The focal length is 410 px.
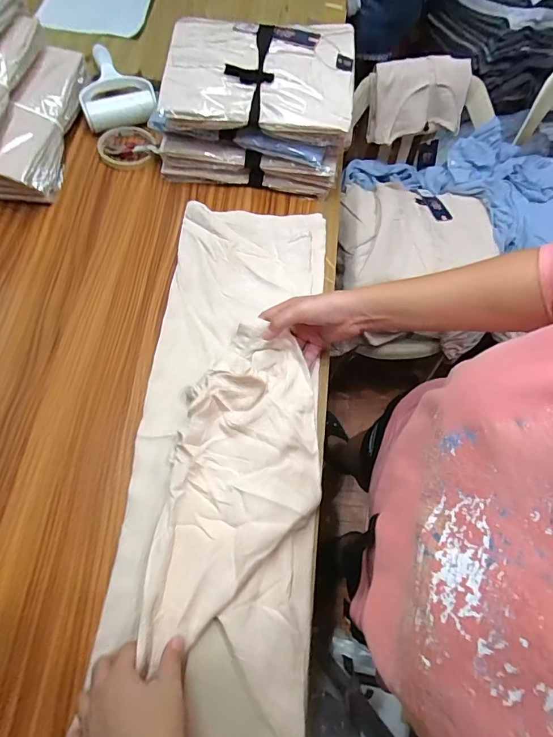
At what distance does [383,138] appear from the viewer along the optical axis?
97.4 cm

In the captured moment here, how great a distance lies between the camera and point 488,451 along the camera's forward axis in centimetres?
23.4

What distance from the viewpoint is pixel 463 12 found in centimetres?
135.3

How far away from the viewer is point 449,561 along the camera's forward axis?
0.762 feet

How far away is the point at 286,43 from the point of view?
0.572m

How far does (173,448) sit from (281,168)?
16.69 inches

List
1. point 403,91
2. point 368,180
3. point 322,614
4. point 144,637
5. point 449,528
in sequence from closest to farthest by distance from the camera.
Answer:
point 449,528
point 144,637
point 403,91
point 368,180
point 322,614

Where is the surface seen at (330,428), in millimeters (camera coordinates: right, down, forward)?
(176, 194, 1344)

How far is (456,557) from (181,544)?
0.947ft

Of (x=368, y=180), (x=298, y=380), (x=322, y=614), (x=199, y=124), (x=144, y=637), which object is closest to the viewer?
(x=144, y=637)

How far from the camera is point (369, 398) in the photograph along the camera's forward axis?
1.444m

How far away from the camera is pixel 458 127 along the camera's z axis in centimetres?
97.8

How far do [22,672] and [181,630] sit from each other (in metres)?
0.169

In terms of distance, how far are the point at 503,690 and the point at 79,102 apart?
2.741ft

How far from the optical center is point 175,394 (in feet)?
1.643

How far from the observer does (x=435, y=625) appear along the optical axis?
21.7 cm

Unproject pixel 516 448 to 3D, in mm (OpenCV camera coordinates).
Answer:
(128, 43, 220)

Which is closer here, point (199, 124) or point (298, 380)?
point (298, 380)

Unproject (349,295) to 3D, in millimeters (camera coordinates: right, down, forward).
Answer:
(80, -80, 450)

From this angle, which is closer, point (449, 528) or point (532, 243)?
point (449, 528)

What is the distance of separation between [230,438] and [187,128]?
0.421 meters

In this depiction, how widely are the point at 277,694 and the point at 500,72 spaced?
181.7cm

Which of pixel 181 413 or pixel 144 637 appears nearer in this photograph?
pixel 144 637
